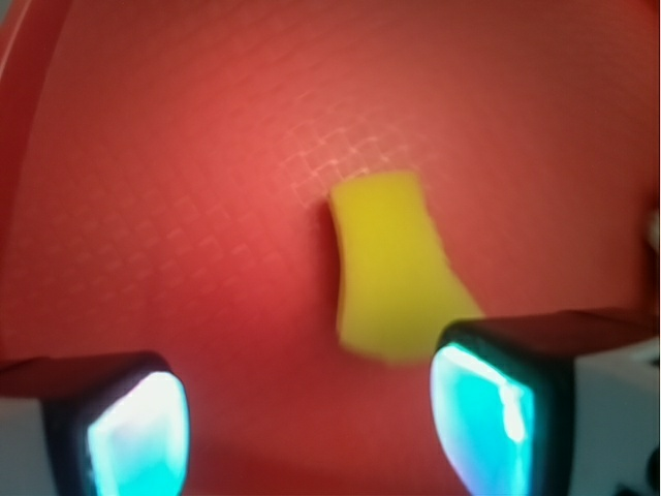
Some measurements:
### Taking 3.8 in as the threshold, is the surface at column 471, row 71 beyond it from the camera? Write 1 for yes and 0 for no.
1

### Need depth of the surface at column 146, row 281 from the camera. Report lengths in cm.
13.0 cm

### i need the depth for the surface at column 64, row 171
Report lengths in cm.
12.6 cm

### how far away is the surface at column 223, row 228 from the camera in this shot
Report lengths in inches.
5.2 in

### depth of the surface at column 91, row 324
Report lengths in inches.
5.1 in

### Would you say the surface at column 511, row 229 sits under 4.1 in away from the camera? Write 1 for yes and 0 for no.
0

